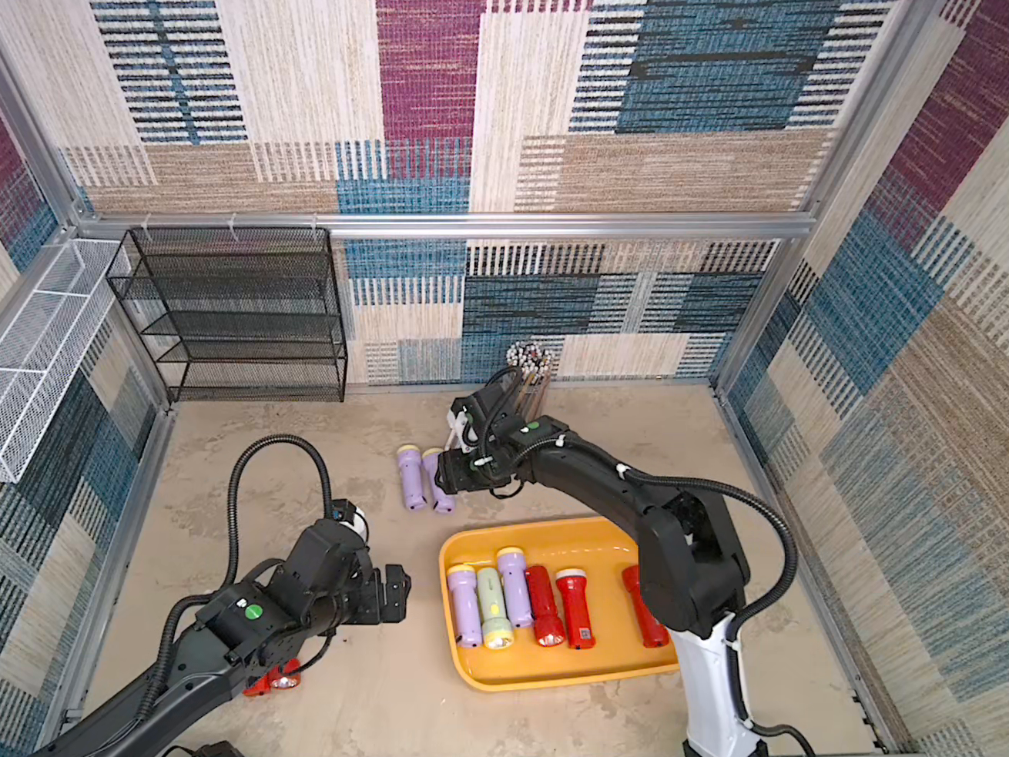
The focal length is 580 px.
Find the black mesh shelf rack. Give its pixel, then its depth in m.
(223, 309), 1.110 m
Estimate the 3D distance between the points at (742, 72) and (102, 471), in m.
1.18
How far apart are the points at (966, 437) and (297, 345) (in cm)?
103.9
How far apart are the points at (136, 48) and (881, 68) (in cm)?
99.1
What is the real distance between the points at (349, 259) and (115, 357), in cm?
47.8
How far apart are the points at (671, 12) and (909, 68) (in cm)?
33.5
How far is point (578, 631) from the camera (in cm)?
86.5
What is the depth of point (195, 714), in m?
0.49
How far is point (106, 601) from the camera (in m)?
0.99
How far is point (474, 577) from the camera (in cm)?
92.5
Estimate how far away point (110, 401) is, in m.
1.07
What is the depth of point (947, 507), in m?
0.73
